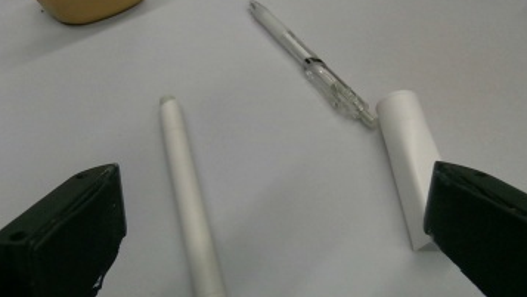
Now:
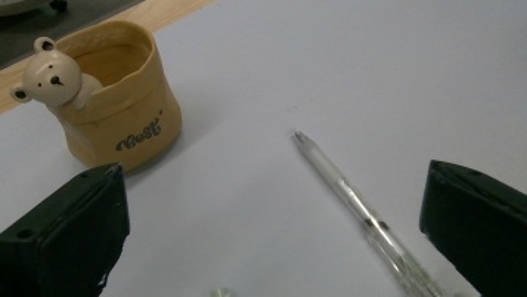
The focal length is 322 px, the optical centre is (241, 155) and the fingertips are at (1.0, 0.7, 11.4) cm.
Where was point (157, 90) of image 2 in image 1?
out of view
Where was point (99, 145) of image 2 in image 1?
out of view
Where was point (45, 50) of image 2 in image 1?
out of view
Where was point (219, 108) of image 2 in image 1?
out of view
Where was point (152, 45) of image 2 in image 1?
out of view
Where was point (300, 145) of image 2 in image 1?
[254, 12]
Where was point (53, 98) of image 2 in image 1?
out of view
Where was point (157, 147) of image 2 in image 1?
[119, 0]
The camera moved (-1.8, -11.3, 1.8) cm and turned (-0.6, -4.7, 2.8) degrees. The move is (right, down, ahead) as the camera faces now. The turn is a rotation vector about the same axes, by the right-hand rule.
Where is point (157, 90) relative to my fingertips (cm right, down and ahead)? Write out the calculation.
In image 1: out of view, so can't triangulate
Depth by eye ≈ 20.7 cm
Right of the camera = (x - centre x) · depth / focal length = (157 - 241) · 20.7 / 322 = -5.4 cm
Down from the camera = (y - centre y) · depth / focal length = (90 - 155) · 20.7 / 322 = -4.2 cm
From the fingertips = (right, down, depth) - fingertips = (-5.4, -4.2, 20.7) - (1.0, 0.7, 11.4) = (-6.4, -4.9, 9.3) cm
Would closing now pinch that exact spot? no
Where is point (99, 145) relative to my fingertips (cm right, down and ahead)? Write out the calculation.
In image 1: out of view, so can't triangulate
Depth by eye ≈ 20.5 cm
Right of the camera = (x - centre x) · depth / focal length = (99 - 241) · 20.5 / 322 = -9.0 cm
Down from the camera = (y - centre y) · depth / focal length = (145 - 155) · 20.5 / 322 = -0.6 cm
From the fingertips = (right, down, depth) - fingertips = (-9.0, -0.6, 20.5) - (1.0, 0.7, 11.4) = (-10.0, -1.3, 9.1) cm
Would closing now pinch that exact spot? no
